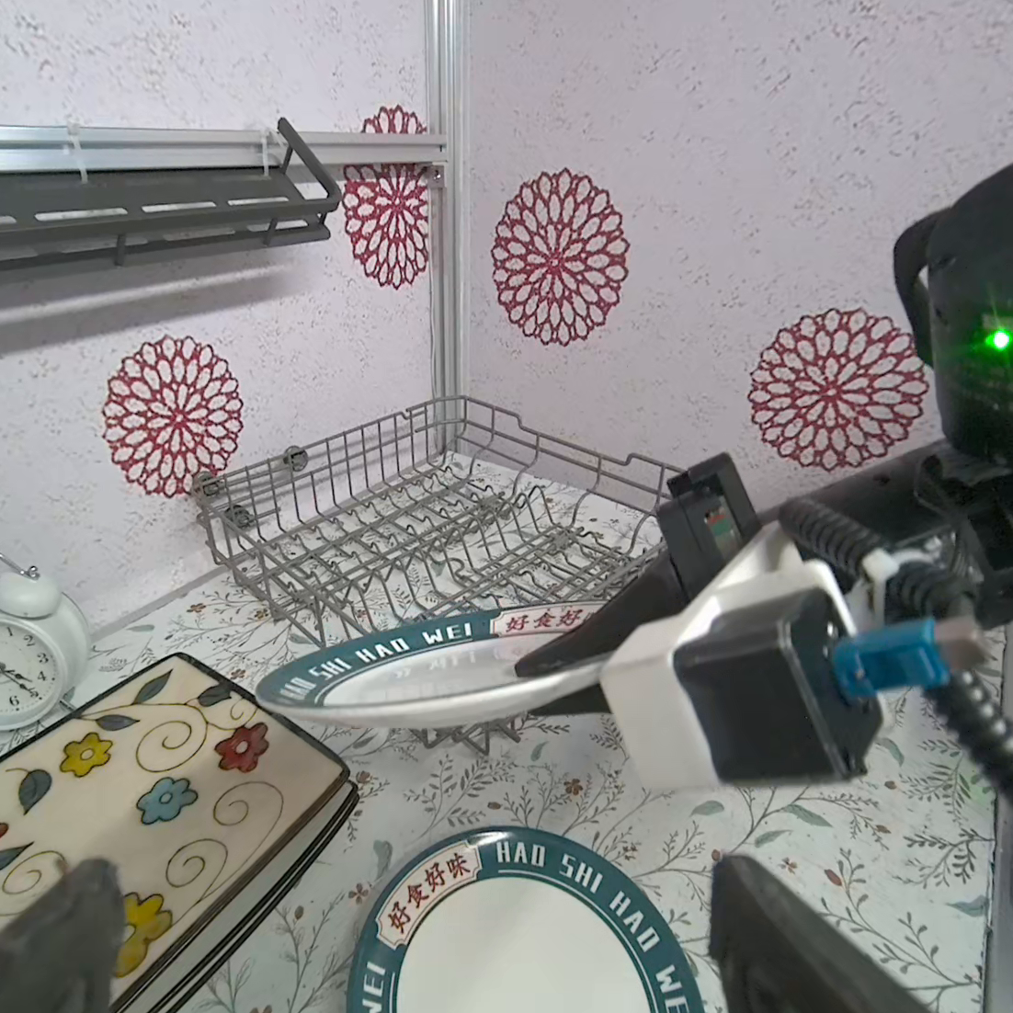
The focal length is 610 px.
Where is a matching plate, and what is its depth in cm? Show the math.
Pixel: (525, 987)
Edges: (351, 960), (689, 960)
Apparent size = 689 - 351 = 338 px
Real size ≈ 18.4 cm
Depth = focal length * real size / apparent size = 610 * 18.4 / 338 = 33.2 cm
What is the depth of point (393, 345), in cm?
93.6
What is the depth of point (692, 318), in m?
0.77
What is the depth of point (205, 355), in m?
0.71
